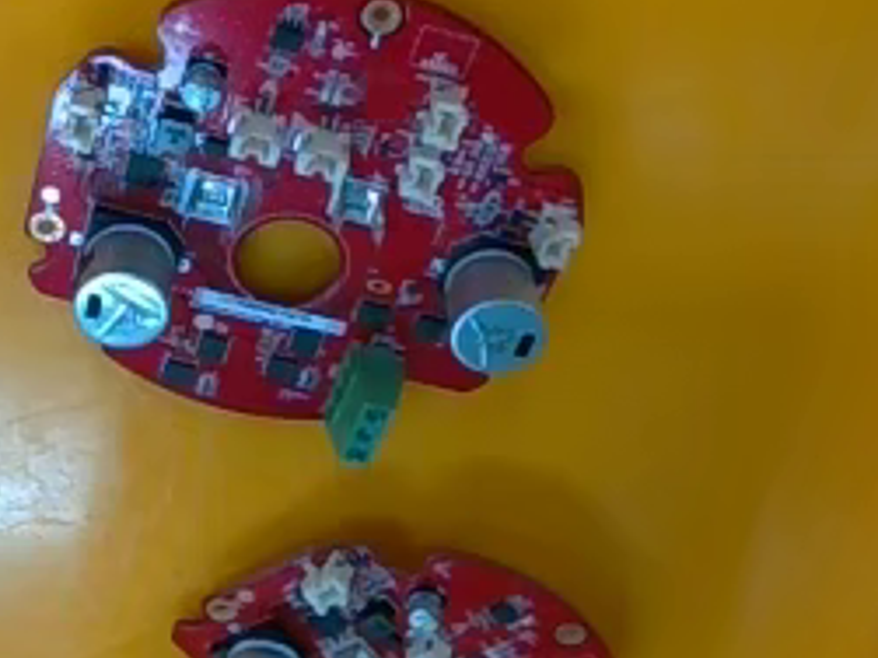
In this image, the depth of the silver cylinder located at <491, 313> is roughly 225 mm.
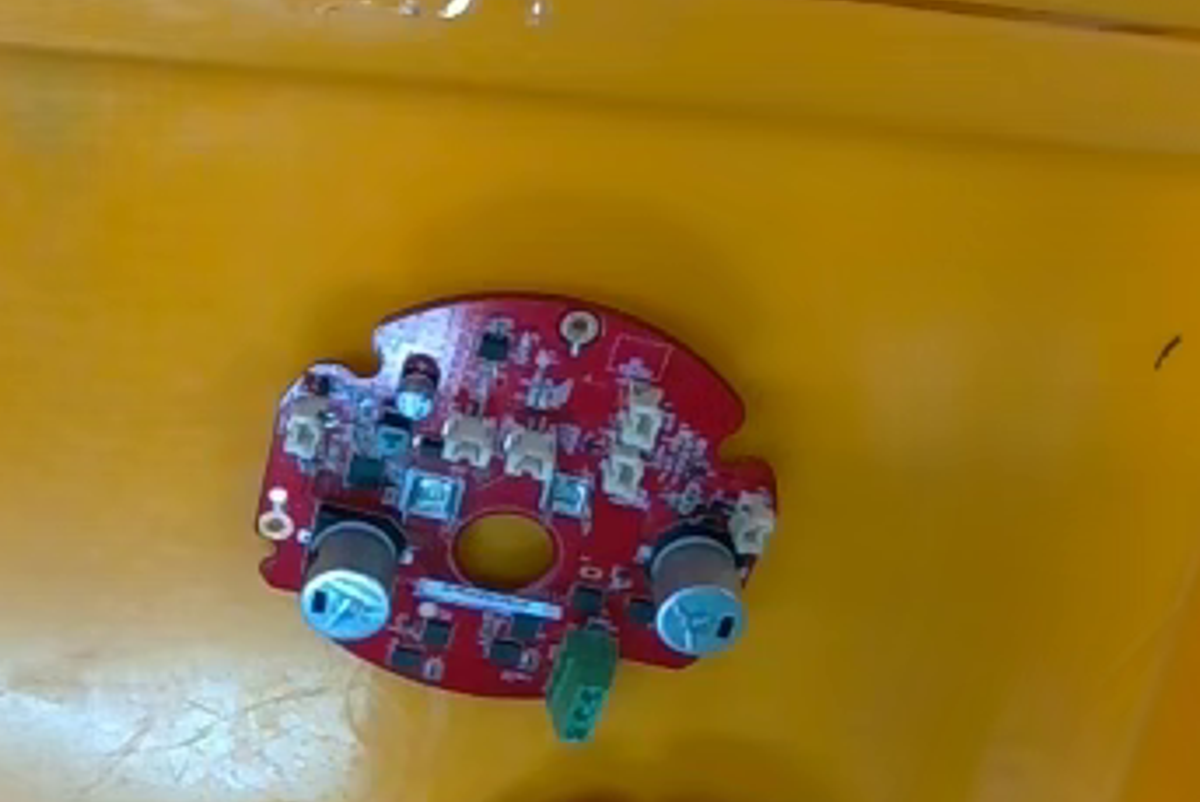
In this image, the depth of the silver cylinder located at <351, 576> is roughly 240 mm.
